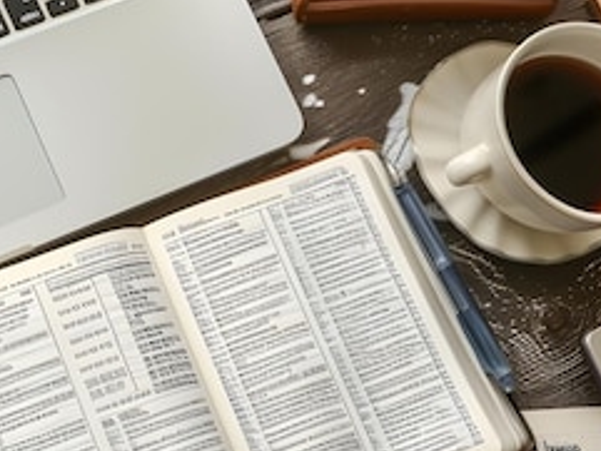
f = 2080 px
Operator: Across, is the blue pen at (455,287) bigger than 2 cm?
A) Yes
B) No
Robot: B
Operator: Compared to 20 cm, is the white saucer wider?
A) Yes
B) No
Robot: B
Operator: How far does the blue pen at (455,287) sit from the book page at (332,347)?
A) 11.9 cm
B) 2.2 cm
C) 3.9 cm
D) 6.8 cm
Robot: D
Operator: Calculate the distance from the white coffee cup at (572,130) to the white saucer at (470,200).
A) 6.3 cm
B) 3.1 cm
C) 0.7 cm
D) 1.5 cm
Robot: A
